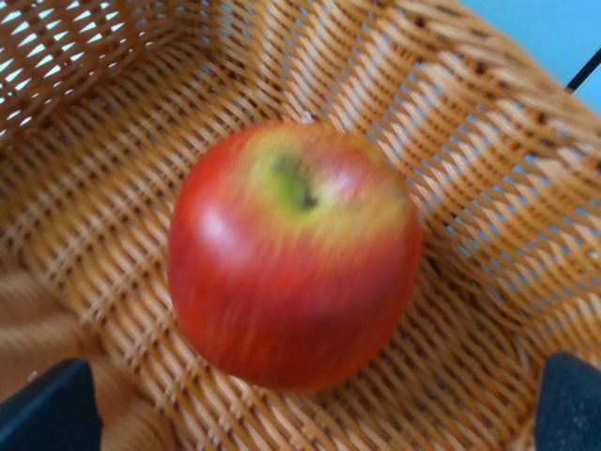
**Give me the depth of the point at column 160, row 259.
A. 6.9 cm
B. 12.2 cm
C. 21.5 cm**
C

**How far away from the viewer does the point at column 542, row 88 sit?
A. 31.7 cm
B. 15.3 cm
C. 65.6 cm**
B

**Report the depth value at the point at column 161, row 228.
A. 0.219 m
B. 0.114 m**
A

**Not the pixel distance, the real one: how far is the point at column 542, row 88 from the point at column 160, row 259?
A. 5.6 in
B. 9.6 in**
A

